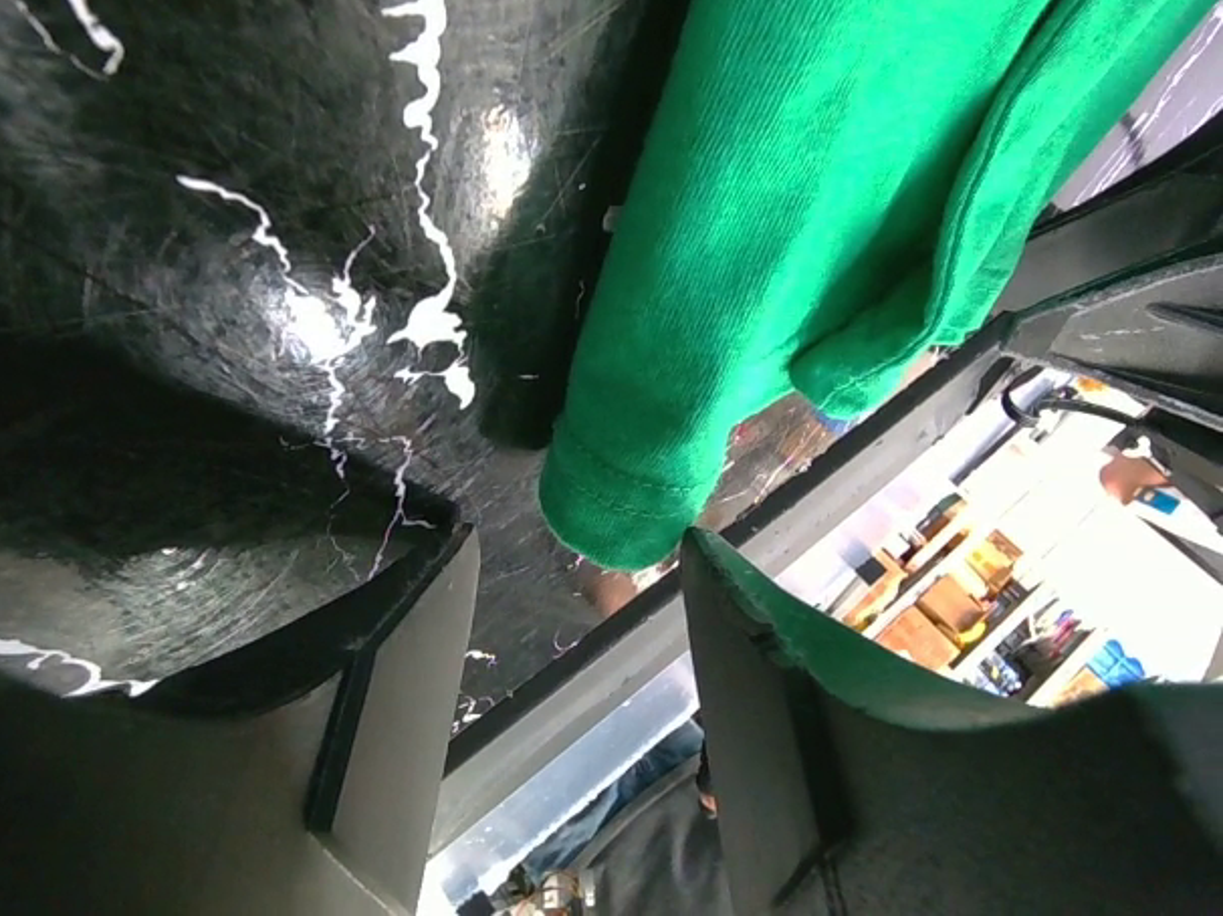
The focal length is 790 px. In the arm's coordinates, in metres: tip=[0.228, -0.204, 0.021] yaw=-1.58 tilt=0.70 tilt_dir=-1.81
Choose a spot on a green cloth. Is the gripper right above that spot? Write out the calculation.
Green cloth: pixel (782, 194)
Going straight down, the gripper lands at: (524, 489)
Error right in the image ≈ 0.028 m
Error up in the image ≈ 0.071 m
Image right, in the arm's axes = (cos(yaw), sin(yaw)) = (cos(-1.58), sin(-1.58)) = (-0.009, -1.000)
Image up, in the arm's axes = (-sin(yaw), cos(yaw)) = (1.000, -0.009)
Move = error right × image right + error up × image up = 0.028 × (-0.009, -1.000) + 0.071 × (1.000, -0.009) = (0.071, -0.029) m
Target = tip + move = (0.228, -0.204) + (0.071, -0.029) = (0.299, -0.233) m
Length of the move = √(0.071² + (-0.029)²) = 0.077 m
Lined up (within 0.02 m)? 0.077 ≥ 0.02, so no
